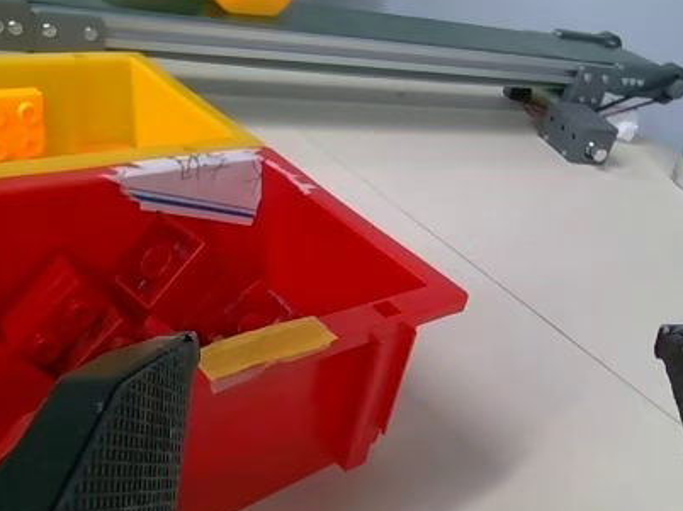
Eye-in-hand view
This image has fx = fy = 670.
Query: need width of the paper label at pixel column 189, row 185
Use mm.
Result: Somewhere near 23mm.
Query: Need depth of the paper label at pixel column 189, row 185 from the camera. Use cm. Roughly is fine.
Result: 25cm from the camera.
